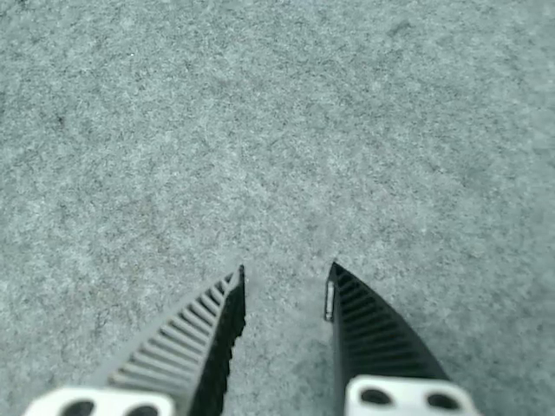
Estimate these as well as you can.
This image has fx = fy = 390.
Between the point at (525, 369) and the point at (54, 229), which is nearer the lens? the point at (525, 369)
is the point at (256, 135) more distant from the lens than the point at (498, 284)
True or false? true
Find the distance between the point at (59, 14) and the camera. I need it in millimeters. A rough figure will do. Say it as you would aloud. two hundred fifty-six millimetres
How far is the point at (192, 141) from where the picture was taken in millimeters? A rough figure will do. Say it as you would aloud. two hundred eighteen millimetres
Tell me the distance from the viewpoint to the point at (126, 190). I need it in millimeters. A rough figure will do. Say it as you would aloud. two hundred nine millimetres
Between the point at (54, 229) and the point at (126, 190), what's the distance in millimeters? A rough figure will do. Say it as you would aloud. forty-one millimetres
